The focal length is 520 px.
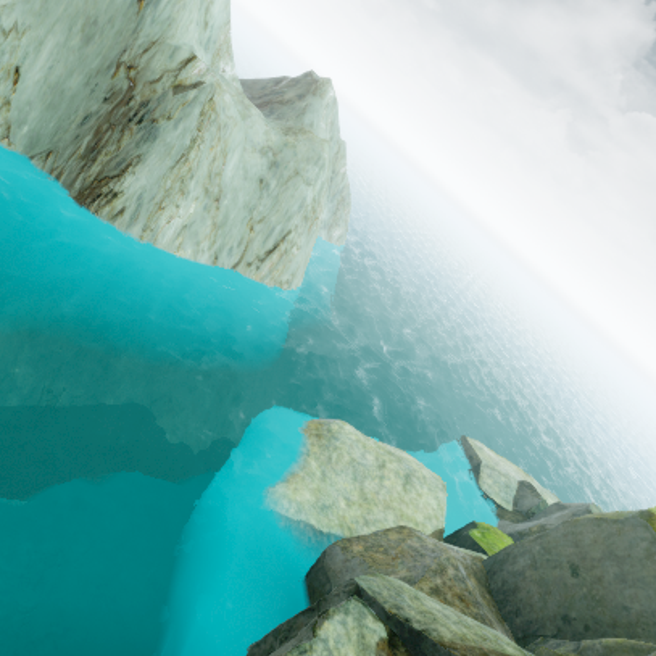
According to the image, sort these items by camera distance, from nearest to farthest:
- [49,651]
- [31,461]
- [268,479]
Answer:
[49,651]
[268,479]
[31,461]

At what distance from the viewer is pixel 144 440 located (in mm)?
21902

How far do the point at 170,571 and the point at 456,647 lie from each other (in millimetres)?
9946

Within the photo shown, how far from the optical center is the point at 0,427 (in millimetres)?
18181

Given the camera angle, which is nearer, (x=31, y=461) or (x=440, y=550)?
(x=440, y=550)

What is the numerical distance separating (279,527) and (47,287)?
12.0 metres

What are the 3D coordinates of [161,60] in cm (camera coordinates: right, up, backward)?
(-607, 975, -1769)

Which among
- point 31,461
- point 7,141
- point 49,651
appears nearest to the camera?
point 49,651

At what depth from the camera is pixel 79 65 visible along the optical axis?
17065mm

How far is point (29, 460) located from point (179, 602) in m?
9.46

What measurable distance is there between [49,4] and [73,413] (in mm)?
14906

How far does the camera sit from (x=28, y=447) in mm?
18736

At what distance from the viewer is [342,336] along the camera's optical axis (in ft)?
183

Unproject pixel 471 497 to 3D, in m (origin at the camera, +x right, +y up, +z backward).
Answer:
(6.47, -7.74, -25.21)

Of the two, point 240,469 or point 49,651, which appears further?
point 240,469

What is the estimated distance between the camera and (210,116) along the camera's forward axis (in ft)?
61.1

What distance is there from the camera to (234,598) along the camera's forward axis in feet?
38.8

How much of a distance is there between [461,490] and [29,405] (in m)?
19.2

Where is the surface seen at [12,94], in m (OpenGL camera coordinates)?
(-11.11, 8.21, -16.60)

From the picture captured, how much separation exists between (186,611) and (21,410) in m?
10.9

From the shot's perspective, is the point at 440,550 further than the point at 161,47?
No

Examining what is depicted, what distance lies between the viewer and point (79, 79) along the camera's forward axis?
1723 centimetres

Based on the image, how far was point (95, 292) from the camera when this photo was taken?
1921 centimetres
